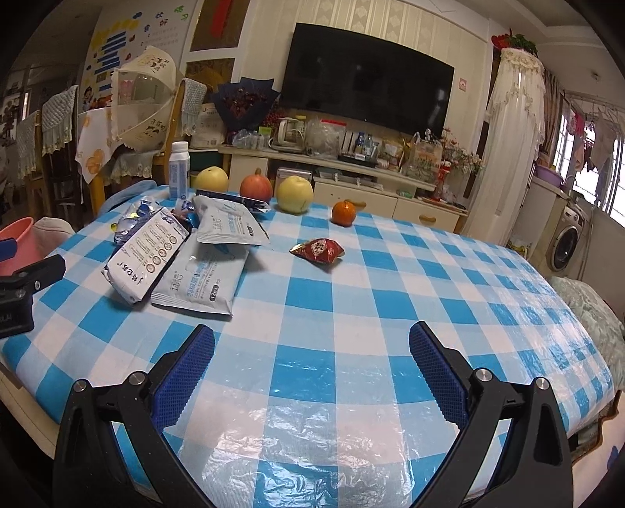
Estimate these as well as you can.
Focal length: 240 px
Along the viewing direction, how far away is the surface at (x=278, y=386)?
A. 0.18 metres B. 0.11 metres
A.

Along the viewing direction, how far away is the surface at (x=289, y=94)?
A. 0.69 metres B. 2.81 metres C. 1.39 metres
C.

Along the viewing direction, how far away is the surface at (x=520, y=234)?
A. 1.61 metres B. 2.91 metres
A.

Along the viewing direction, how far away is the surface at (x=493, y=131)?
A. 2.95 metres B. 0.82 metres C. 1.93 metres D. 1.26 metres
D.

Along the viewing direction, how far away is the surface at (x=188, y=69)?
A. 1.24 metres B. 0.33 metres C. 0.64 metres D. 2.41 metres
A.

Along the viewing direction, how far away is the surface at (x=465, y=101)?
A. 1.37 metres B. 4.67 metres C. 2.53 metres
A.

